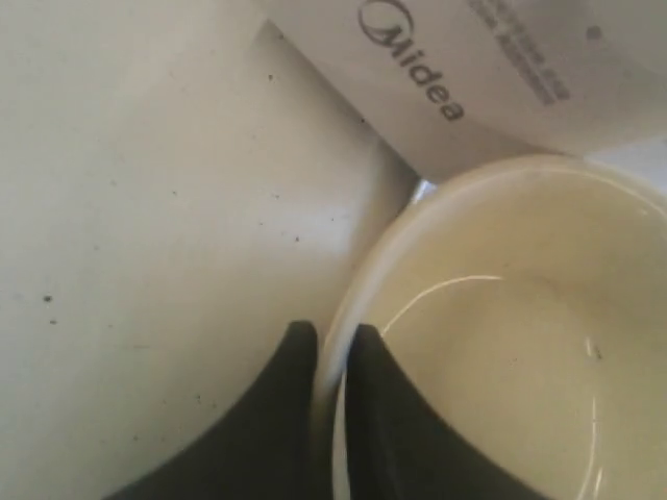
the spot at column 118, row 298/the bowl near column 500, row 345 closer to camera:
The spot at column 118, row 298.
measured distance the bowl near column 500, row 345 to the spot at column 628, row 133:
7 centimetres.
the spot at column 562, row 246 camera depth:
15 centimetres.
camera-to-spot at column 173, row 418 distance:
12 centimetres.
camera depth of the spot at column 107, row 154:
12 centimetres.
the spot at column 105, row 358 z distance from camera:
12 centimetres.
viewer distance to the spot at column 628, row 133:
12 centimetres.
